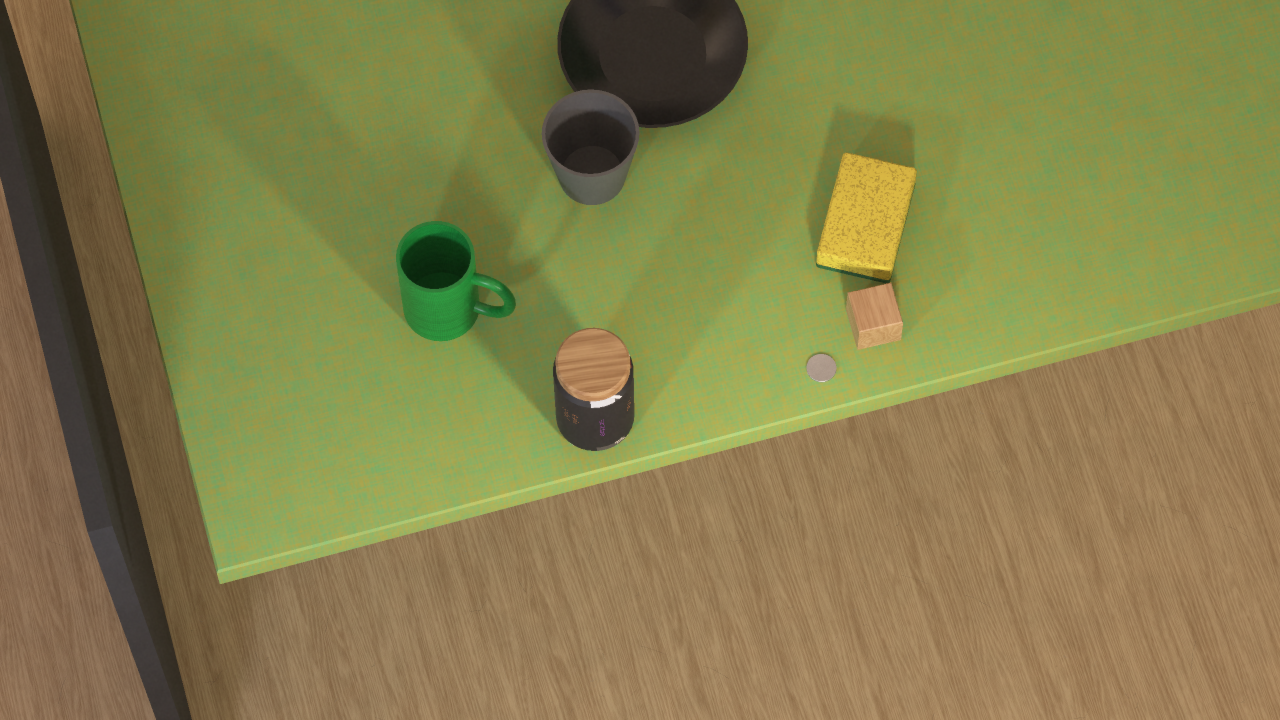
> Quick sanity check: the cup located at column 590, row 144 more than 5.2 meters out from the camera?
no
> How far apart, point to point, are the plate located at column 655, row 54 and the coin located at column 821, row 368? (in m) Digits only.
0.33
> The plate located at column 655, row 54 vs the spot at column 670, row 471: is the first one nearer the camera?
yes
